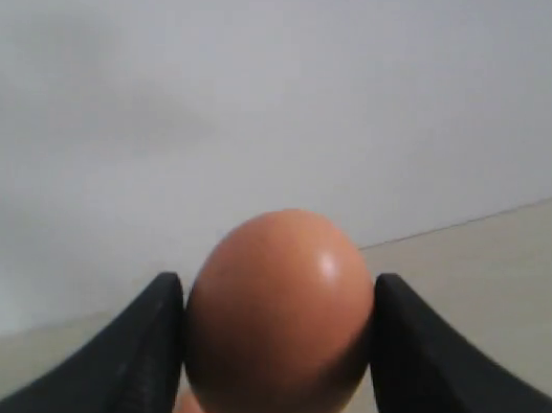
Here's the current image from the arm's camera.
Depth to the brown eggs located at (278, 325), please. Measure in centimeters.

The distance from the camera to the brown eggs located at (278, 325) is 10.1 centimeters.

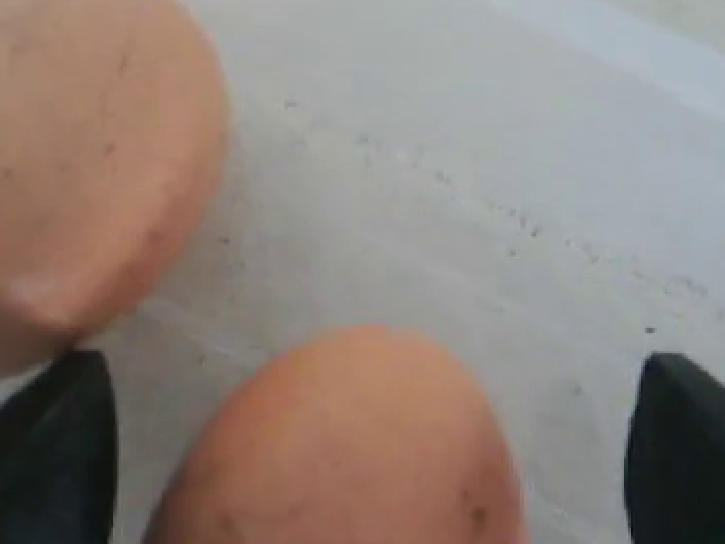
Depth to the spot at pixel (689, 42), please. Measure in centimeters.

The distance from the camera to the spot at pixel (689, 42) is 16.4 centimeters.

